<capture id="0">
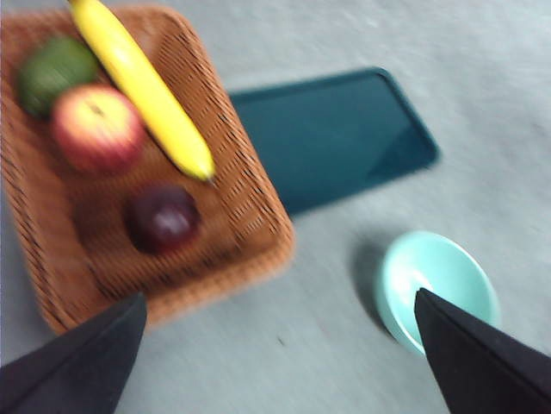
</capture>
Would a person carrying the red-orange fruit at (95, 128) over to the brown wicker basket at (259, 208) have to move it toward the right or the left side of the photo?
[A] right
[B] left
A
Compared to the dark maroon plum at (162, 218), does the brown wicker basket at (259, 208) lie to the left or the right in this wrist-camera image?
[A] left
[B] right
B
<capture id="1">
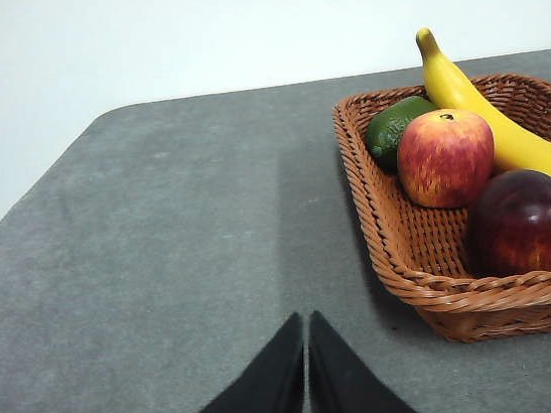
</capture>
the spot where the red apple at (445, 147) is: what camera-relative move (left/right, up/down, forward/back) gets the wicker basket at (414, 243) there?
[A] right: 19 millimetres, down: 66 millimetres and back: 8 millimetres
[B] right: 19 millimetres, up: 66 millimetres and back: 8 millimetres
B
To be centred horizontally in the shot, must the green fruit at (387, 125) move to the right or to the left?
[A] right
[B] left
B
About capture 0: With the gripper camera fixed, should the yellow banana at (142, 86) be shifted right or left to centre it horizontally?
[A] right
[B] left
A
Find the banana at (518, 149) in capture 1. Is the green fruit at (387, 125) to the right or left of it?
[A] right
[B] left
B
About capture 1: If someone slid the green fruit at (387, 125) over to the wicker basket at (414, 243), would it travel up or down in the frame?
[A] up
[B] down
B
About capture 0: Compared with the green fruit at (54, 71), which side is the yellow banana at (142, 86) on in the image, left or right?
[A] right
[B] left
A
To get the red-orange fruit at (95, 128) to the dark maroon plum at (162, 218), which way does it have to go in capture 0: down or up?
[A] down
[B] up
A
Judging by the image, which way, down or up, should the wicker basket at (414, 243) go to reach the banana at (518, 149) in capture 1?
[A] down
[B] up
B
